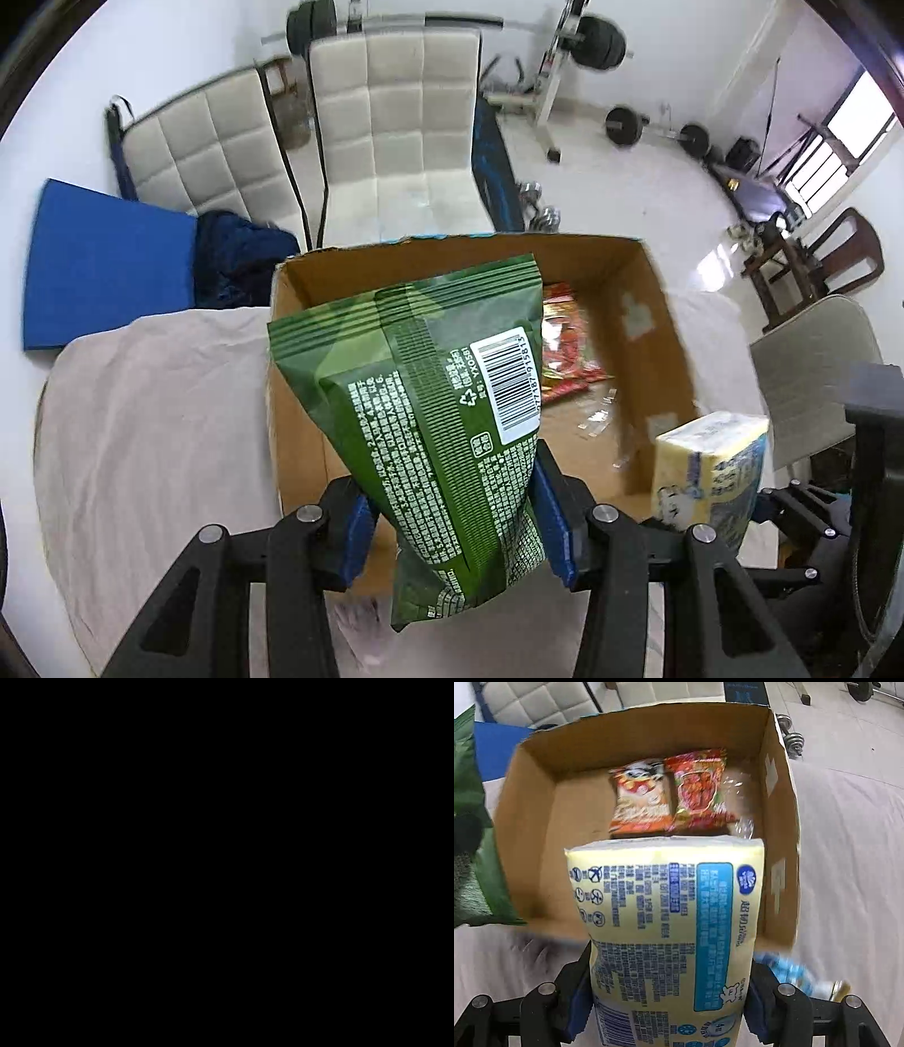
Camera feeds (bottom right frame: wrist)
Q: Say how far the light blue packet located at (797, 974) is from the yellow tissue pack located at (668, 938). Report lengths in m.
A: about 0.253 m
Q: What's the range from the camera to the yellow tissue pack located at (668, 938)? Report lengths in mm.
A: about 69 mm
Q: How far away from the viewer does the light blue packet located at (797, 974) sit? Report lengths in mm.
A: about 244 mm
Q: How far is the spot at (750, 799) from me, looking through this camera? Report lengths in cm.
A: about 30.2 cm
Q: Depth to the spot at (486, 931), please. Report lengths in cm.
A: about 30.8 cm
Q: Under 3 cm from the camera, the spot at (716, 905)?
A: no
